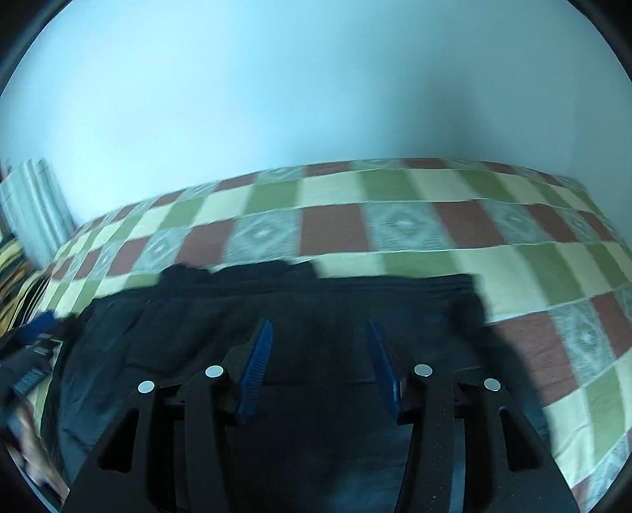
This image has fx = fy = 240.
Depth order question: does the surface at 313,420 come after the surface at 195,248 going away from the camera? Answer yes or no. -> No.
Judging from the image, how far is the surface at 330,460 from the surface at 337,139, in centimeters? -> About 48.8 cm.
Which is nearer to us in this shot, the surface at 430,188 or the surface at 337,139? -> The surface at 430,188 is closer to the camera.
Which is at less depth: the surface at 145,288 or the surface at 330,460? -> The surface at 330,460, by the look of it.
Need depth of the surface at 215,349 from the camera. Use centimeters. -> Somewhere near 20.5 cm.
